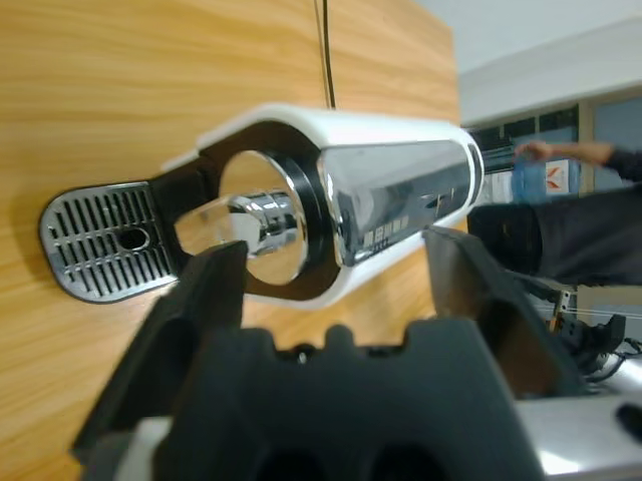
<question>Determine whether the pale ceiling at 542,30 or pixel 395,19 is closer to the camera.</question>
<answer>Pixel 395,19, by the look of it.</answer>
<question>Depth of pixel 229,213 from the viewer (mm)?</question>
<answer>Estimated at 126 mm.</answer>
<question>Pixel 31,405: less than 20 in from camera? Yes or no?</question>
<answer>yes</answer>
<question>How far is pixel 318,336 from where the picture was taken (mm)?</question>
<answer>I'd say 428 mm.</answer>
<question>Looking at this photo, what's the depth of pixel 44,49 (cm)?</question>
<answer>The depth is 20.1 cm.</answer>
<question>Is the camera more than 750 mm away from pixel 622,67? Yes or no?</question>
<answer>yes</answer>
